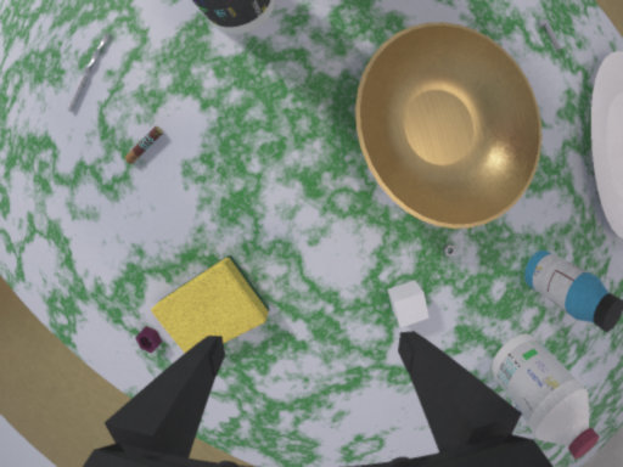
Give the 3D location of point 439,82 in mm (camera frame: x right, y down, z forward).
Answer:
(110, -129, 215)

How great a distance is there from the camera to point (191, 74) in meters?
0.225

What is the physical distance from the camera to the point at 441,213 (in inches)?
8.39

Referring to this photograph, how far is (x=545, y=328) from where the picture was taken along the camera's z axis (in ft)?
0.905

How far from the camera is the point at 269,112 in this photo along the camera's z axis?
0.762ft

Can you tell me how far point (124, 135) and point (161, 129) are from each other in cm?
4.4

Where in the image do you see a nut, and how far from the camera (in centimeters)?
(452,252), 25.2 centimeters

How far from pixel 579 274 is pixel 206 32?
1.308ft

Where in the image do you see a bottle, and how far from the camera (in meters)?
(573,290), 0.183 meters

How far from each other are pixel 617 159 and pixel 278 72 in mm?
404

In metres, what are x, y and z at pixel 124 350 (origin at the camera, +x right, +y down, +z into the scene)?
(-0.233, 0.146, 0.301)

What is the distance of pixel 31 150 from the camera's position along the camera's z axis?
0.795 ft

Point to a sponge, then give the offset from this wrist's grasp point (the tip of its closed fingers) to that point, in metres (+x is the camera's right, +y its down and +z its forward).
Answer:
(212, 305), offset (-0.088, 0.020, 0.140)

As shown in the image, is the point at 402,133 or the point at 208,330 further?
the point at 208,330

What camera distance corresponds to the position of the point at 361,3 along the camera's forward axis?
0.204m

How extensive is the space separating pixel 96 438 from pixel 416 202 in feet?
8.743

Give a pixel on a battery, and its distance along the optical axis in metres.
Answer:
(144,145), 0.231 metres

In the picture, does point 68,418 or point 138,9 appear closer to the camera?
point 138,9

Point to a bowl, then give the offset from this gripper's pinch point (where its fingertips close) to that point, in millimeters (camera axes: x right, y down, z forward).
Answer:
[448, 124], offset (117, -137, 115)

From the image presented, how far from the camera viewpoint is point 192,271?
0.269 m

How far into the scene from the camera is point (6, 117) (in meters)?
0.231

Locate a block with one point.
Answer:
[408,303]

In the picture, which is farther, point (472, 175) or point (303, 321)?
point (303, 321)
